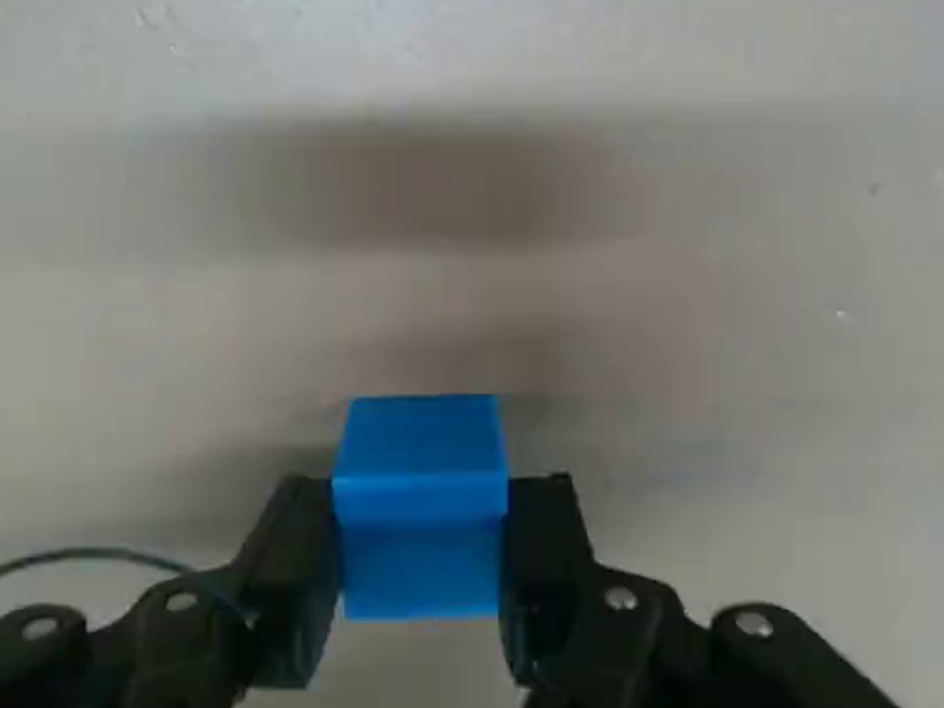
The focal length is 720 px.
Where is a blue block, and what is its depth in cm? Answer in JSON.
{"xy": [420, 484], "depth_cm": 12.4}
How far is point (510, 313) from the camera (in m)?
0.17
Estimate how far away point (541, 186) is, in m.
0.16
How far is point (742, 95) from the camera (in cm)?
15.5
